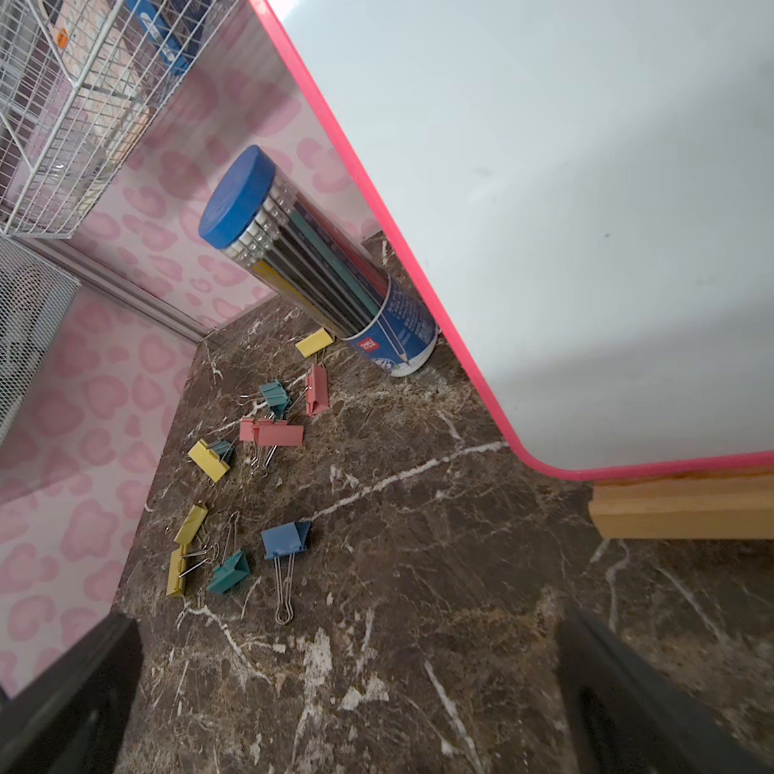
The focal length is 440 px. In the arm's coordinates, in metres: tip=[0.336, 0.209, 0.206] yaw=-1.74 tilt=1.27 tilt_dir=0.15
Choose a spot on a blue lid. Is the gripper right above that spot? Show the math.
Blue lid: pixel (235, 203)
Going straight down, the gripper lands at: (634, 707)
Gap right in the image: about -0.074 m
Gap up in the image: about 0.229 m
Image right, in the arm's axes = (cos(yaw), sin(yaw)) = (cos(-1.74), sin(-1.74)) = (-0.168, -0.986)
Image up, in the arm's axes = (-sin(yaw), cos(yaw)) = (0.986, -0.168)
Move = gap right * image right + gap up * image up = -0.074 * (-0.168, -0.986) + 0.229 * (0.986, -0.168) = (0.238, 0.034) m
New position = tip + move = (0.336, 0.209) + (0.238, 0.034) = (0.574, 0.243) m
Distance to move = sqrt(0.238^2 + 0.034^2) = 0.240 m
Lined up (within 0.02 m)? 0.240 >= 0.02, so no
